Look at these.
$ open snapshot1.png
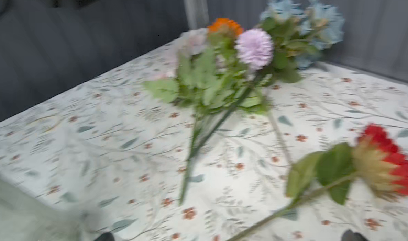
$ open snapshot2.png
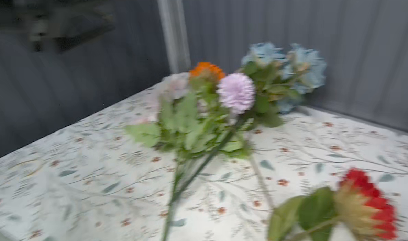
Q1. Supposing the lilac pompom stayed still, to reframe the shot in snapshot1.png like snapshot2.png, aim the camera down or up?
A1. up

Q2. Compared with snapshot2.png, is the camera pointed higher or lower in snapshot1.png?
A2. lower

